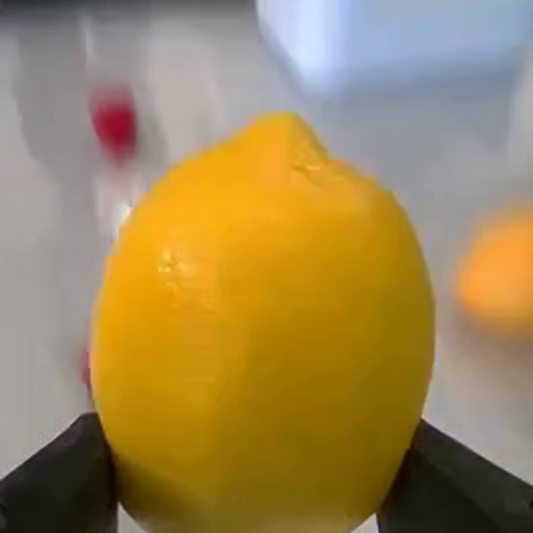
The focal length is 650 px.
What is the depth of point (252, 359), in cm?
7.8
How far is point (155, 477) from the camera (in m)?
0.088
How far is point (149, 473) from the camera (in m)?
0.088
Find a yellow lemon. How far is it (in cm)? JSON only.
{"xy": [260, 340], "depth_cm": 7.8}
